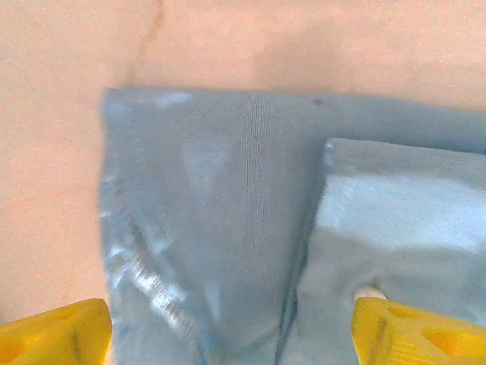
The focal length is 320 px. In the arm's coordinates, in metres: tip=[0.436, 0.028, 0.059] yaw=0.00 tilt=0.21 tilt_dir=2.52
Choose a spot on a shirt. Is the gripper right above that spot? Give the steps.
Shirt: at (209, 196)
Spot straight below the gripper: (247, 250)
Offset right in the picture ≈ -0.015 m
Offset up in the picture ≈ 0.022 m
Picture right, in the arm's axes = (cos(yaw), sin(yaw)) = (cos(0.00), sin(0.00)) = (1.000, 0.000)
Picture up, in the arm's axes = (-sin(yaw), cos(yaw)) = (0.000, 1.000)
Move = offset right × picture right + offset up × picture up = -0.015 × (1.000, 0.000) + 0.022 × (0.000, 1.000) = (-0.015, 0.022) m
Goal = tip + move = (0.436, 0.028) + (-0.015, 0.022) = (0.421, 0.050) m
Length of the move = √((-0.015)² + 0.022²) = 0.027 m
Lined up (within 0.02 m)? 0.027 ≥ 0.02, so no
